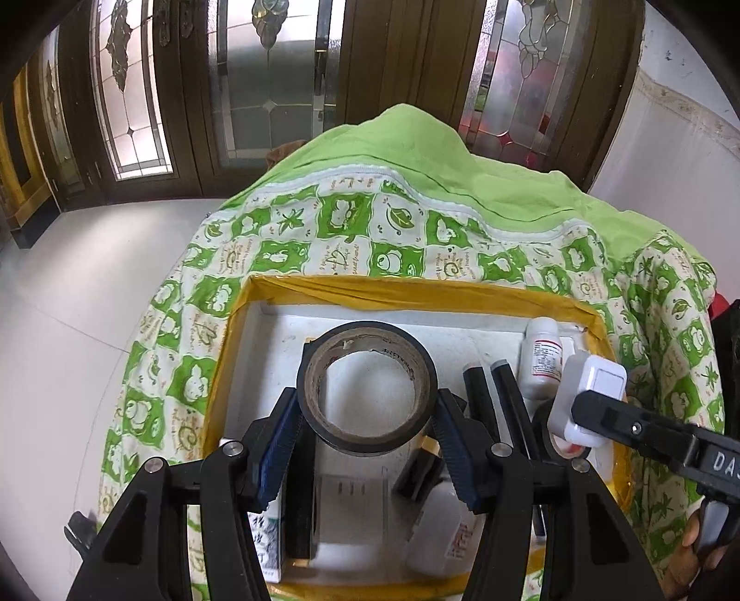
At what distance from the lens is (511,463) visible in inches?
2.67

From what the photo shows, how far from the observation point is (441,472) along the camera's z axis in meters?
0.147

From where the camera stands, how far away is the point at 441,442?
4.01 inches

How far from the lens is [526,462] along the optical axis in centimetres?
6.7

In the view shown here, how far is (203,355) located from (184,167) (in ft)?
4.233

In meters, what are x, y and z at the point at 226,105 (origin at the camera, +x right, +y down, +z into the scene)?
(-0.533, -0.822, 0.763)

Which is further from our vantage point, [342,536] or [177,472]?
[342,536]

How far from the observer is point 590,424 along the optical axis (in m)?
0.099

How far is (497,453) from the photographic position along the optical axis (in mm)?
73

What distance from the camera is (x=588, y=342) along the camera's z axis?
0.200 meters

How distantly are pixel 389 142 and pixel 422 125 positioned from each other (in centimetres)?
7.9

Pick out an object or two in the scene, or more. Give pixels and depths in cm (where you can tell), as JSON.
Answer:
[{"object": "small box", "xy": [266, 536], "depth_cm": 10.1}, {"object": "white floor", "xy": [83, 278]}, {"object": "black tape roll", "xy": [324, 393]}, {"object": "green-and-white patterned cloth", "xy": [352, 222], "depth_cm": 22.7}]

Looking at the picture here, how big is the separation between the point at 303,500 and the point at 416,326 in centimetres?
14.7

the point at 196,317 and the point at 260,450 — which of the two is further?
the point at 196,317

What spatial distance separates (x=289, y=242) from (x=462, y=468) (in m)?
0.211

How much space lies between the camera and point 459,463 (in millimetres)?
80

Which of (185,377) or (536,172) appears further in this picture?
(536,172)

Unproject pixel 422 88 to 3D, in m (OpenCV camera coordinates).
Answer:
(0.182, -0.733, 0.668)
